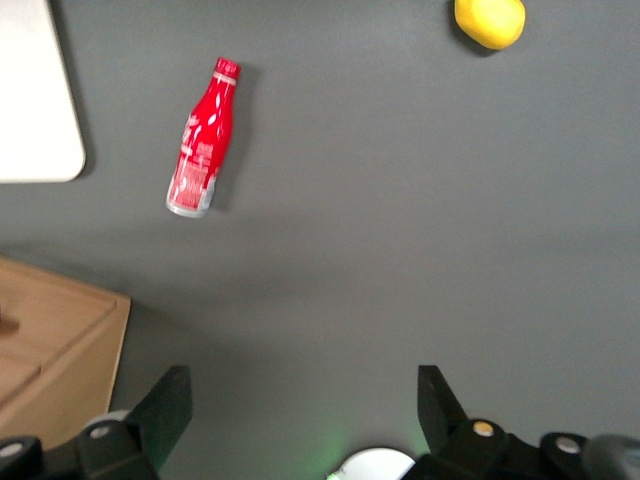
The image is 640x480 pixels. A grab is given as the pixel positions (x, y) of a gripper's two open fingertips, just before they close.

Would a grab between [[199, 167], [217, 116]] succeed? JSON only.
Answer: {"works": false, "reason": "too_narrow"}

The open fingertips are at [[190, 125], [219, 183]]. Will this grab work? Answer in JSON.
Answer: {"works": false, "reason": "slips"}

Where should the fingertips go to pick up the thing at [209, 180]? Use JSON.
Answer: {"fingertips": [[180, 129], [237, 150]]}

